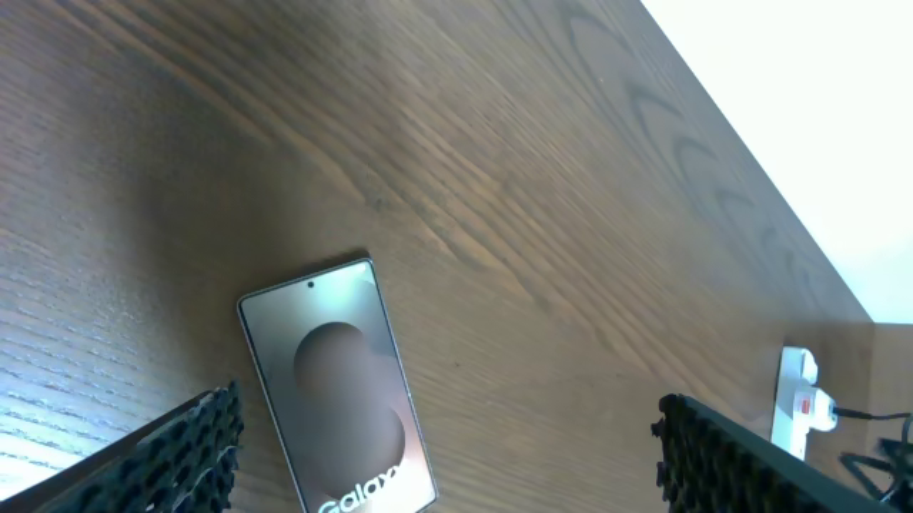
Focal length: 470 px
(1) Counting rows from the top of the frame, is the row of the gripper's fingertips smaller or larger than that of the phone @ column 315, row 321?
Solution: larger
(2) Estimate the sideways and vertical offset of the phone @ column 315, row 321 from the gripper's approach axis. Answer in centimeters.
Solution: left by 7.9 cm; down by 7.1 cm
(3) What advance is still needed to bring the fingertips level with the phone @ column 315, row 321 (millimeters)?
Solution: 142 mm
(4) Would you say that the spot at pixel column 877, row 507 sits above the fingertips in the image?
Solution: no
